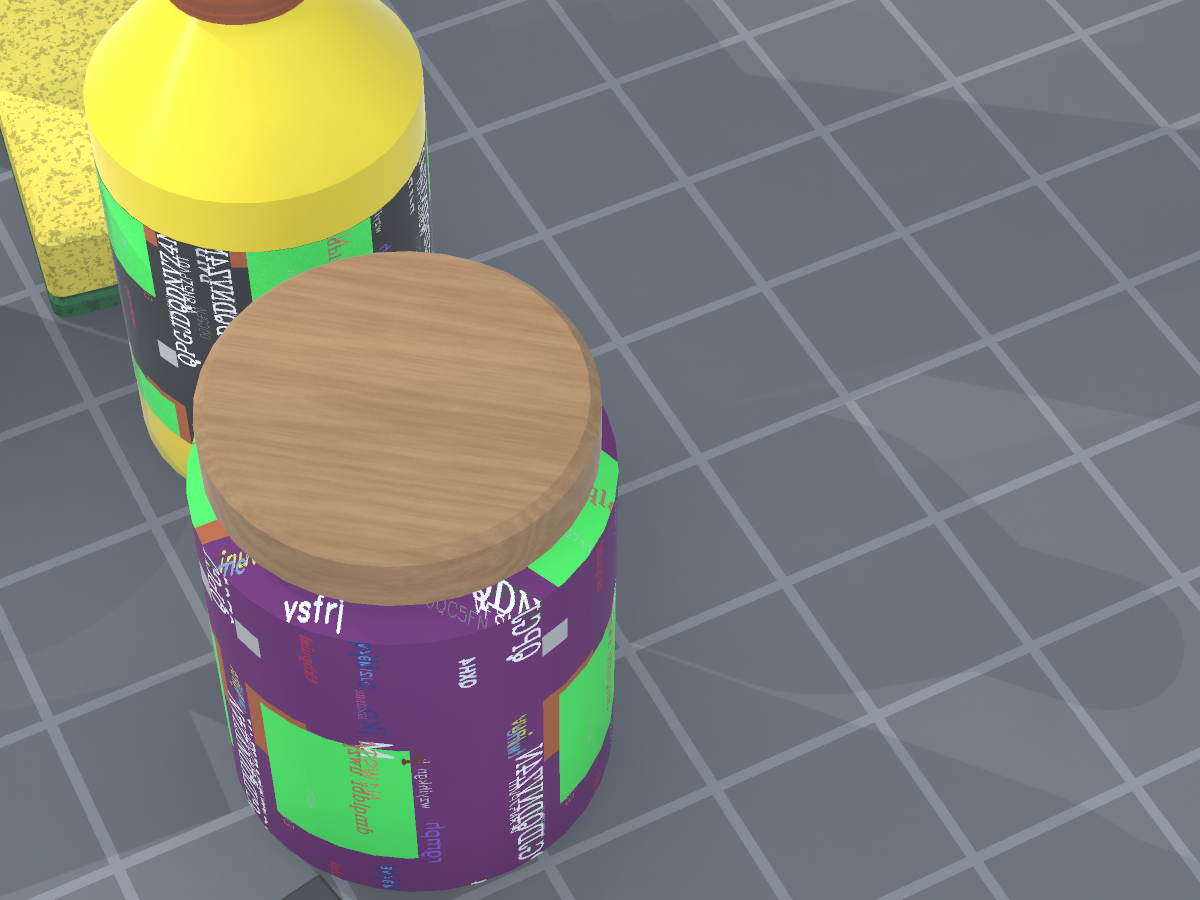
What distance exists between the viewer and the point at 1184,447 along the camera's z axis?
1.979 ft

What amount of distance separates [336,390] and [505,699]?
6.2 centimetres

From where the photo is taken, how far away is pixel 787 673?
0.565m

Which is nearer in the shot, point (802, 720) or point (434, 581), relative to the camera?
point (434, 581)

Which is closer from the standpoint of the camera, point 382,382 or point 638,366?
point 382,382

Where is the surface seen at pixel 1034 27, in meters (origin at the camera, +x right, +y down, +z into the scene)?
(0.108, -0.105, 0.686)

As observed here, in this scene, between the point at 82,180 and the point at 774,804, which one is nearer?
the point at 774,804

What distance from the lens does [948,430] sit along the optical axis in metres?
0.606

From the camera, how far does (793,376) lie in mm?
615

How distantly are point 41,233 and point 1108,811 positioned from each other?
10.24 inches

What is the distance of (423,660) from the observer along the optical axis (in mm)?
465

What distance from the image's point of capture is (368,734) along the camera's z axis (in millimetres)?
483

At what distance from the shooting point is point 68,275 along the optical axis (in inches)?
24.11

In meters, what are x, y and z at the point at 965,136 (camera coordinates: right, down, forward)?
(0.088, -0.075, 0.662)

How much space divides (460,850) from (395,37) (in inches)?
6.20

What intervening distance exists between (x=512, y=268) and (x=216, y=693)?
13.1cm

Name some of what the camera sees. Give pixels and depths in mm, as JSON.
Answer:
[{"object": "jar", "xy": [409, 566], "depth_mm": 449}]

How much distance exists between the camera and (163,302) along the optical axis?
1.797ft
